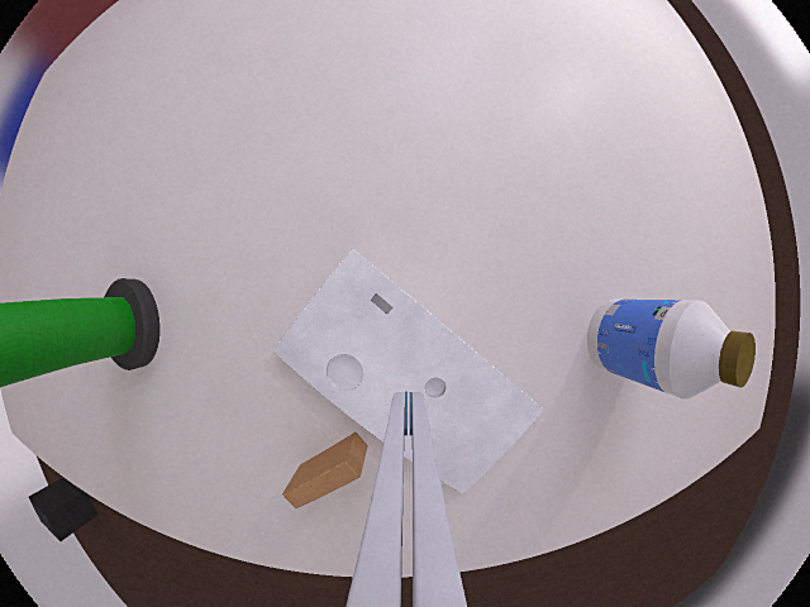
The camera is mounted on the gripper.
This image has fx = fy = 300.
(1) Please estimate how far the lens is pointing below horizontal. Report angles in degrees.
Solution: 89°.
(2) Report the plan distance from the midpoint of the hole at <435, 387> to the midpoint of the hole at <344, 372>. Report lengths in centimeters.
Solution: 6.5 centimetres.
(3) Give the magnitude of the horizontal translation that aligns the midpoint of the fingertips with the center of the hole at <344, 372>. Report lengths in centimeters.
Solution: 4.4 centimetres.
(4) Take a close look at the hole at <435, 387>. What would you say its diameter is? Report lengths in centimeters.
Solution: 1.5 centimetres.
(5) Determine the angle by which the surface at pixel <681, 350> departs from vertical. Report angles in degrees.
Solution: 35°.
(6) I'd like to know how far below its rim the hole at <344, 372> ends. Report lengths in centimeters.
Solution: 0.4 centimetres.
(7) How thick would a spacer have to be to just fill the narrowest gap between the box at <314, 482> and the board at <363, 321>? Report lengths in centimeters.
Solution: 1.0 centimetres.
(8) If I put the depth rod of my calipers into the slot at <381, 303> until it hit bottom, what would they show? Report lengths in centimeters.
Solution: 0.8 centimetres.
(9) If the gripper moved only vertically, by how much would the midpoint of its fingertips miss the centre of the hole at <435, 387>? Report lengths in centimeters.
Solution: 2.3 centimetres.
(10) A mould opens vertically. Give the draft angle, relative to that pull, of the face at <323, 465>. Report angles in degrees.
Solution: 1°.
